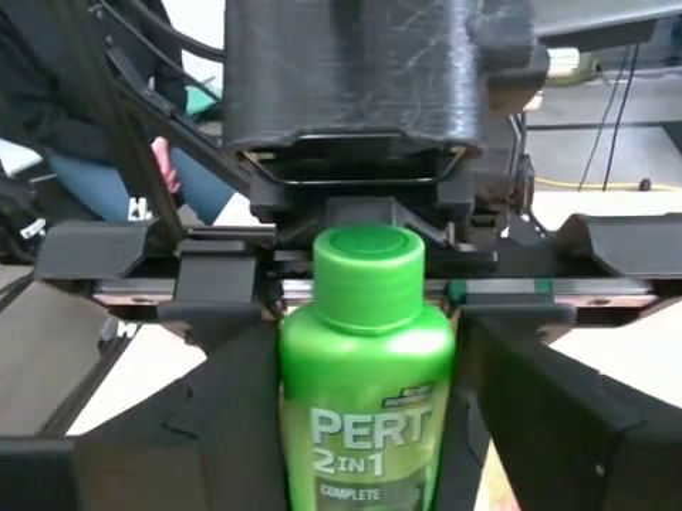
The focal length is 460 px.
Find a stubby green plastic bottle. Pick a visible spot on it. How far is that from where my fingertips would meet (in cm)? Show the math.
Where the fingertips would meet: pixel (382, 333), depth ≈ 10.9 cm
Stubby green plastic bottle: pixel (367, 383), depth ≈ 8.4 cm
Forward = object depth - fingertip depth = 8.4 - 10.9 = -2.5 cm
Right of the fingertips ≈ -0.5 cm
Down from the fingertips ≈ 0.5 cm
Straight-line distance = sqrt(forward^2 + right^2 + down^2) = sqrt((-2.5)^2 + (-0.5)^2 + 0.5^2) = 2.6 cm
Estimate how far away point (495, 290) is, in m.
0.124
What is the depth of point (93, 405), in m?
0.428
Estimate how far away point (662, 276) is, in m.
0.113
